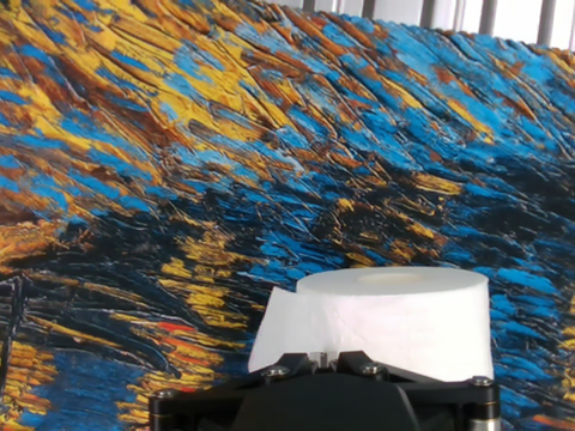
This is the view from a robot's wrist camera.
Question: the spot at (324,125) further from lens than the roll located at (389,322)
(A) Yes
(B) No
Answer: A

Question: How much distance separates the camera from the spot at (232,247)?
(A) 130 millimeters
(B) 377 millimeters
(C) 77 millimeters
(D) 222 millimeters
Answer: B

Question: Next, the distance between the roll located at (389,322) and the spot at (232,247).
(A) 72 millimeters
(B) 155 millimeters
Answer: B

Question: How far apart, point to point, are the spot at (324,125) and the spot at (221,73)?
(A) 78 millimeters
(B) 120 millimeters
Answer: A

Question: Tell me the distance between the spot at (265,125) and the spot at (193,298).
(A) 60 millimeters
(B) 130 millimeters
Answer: B

